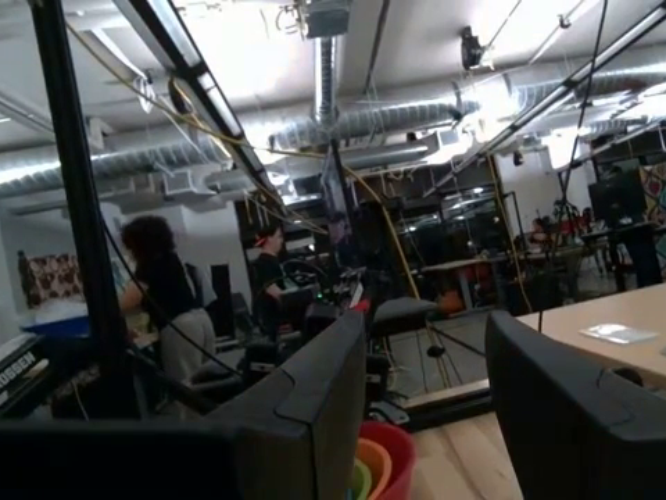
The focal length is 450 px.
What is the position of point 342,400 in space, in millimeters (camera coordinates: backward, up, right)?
(-76, -25, 2)

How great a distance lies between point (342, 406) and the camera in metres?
0.076

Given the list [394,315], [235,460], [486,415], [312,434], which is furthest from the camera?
[394,315]

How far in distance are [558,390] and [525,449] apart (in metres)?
0.020

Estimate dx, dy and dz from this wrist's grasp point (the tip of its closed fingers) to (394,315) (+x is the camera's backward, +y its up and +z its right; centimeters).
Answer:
(-128.2, -18.7, 17.3)

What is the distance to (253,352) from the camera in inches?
24.03

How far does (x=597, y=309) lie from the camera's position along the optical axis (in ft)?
4.111

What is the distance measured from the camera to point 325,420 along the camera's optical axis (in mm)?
66

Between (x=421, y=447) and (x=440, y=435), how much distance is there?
0.046 meters

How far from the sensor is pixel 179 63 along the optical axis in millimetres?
1697

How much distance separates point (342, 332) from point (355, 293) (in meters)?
0.793

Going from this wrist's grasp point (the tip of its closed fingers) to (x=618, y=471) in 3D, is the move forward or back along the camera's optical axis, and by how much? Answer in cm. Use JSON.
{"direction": "back", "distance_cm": 5.7}

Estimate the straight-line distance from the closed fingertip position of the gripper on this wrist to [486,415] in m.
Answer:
0.753

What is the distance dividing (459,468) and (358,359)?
60.2 cm

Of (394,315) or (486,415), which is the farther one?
(394,315)

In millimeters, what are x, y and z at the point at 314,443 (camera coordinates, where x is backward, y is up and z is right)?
(-61, -26, -2)

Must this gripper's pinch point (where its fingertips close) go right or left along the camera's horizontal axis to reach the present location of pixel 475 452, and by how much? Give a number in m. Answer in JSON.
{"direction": "right", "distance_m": 0.187}

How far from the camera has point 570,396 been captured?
0.203ft

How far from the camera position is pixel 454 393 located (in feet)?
2.959

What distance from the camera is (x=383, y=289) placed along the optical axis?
3.213 ft

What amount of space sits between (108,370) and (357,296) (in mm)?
433

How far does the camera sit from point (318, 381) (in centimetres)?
7.0

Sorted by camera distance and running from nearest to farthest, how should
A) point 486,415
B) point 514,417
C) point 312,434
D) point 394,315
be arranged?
point 312,434 < point 514,417 < point 486,415 < point 394,315

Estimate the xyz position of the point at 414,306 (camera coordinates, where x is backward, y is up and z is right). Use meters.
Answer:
(-1.445, -0.183, 0.267)

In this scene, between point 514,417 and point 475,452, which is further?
point 475,452

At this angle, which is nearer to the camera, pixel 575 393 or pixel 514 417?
pixel 575 393
